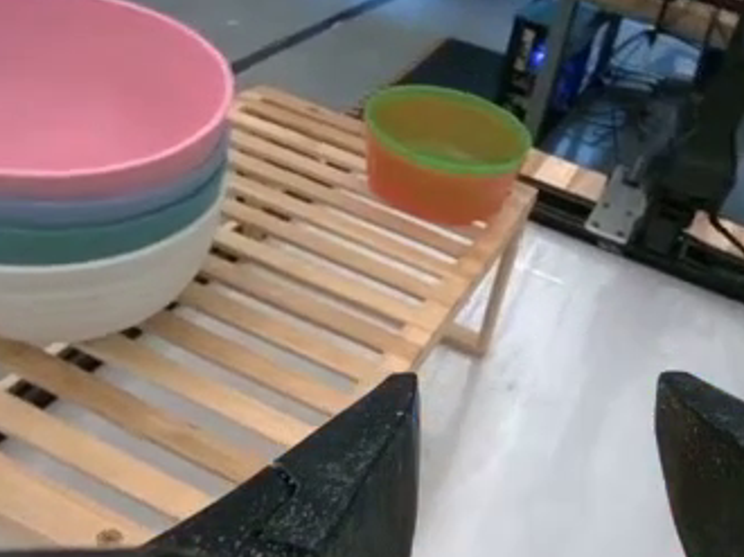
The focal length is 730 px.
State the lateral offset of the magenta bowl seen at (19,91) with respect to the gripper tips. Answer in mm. 224 millimetres left
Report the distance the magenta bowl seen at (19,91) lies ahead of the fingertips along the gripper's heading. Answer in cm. 25.1 centimetres
